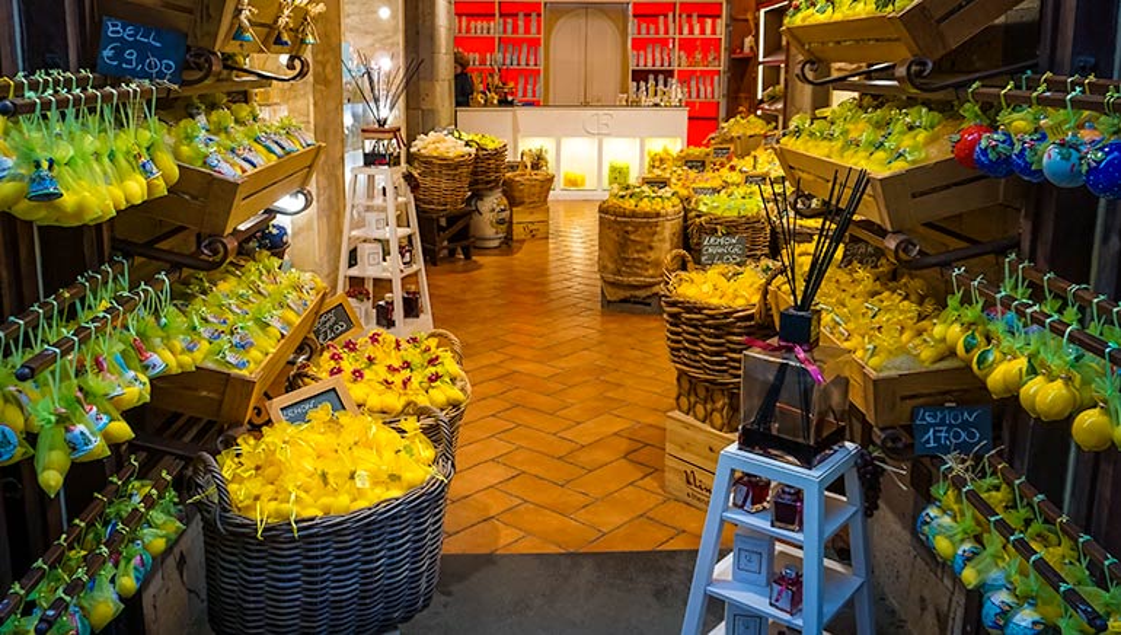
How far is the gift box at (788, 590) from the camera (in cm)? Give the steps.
Edges: (790, 565), (790, 615)
Real size ~ 11.5 cm
Size in the image = 615 - 565 = 50 px
Focal length ~ 1090 px
Distance from the camera = focal length * real size / size in the image = 1090 * 11.5 / 50 = 250.7 cm
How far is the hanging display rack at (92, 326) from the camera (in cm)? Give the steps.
Edges: (15, 372), (171, 280)
Real size ~ 34.4 cm
Size in the image = sqrt((171 - 15)**2 + (372 - 280)**2) = 181 px
Distance from the camera = focal length * real size / size in the image = 1090 * 34.4 / 181 = 207.2 cm
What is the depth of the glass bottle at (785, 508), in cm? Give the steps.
Edges: (787, 485), (788, 530)
Real size ~ 10.3 cm
Size in the image = sqrt((788 - 787)**2 + (530 - 485)**2) = 45 px
Distance from the camera = focal length * real size / size in the image = 1090 * 10.3 / 45 = 249.5 cm
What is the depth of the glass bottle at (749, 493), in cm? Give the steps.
Edges: (731, 493), (770, 493)
Real size ~ 9.0 cm
Size in the image = 770 - 731 = 39 px
Distance from the camera = focal length * real size / size in the image = 1090 * 9.0 / 39 = 251.5 cm
